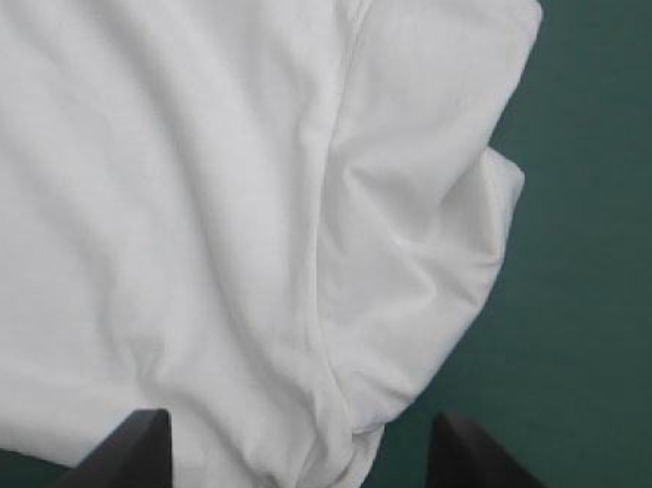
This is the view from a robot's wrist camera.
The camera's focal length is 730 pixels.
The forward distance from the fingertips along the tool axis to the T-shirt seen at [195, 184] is 21 cm.
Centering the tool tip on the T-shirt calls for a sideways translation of 4 cm to the left.
